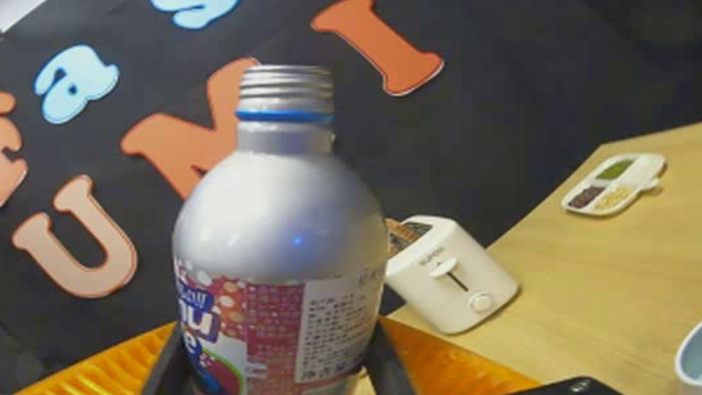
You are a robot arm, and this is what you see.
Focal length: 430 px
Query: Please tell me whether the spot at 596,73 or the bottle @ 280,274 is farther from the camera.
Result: My answer is the spot at 596,73.
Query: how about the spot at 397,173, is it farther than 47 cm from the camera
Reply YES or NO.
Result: YES
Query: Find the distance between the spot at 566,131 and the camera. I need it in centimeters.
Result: About 89.0 cm from the camera.
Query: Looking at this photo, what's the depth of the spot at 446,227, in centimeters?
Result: Looks like 56.8 cm.
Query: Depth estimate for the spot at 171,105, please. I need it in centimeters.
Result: Approximately 86.1 cm.
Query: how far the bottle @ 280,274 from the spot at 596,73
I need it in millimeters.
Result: Estimated: 1046 mm.
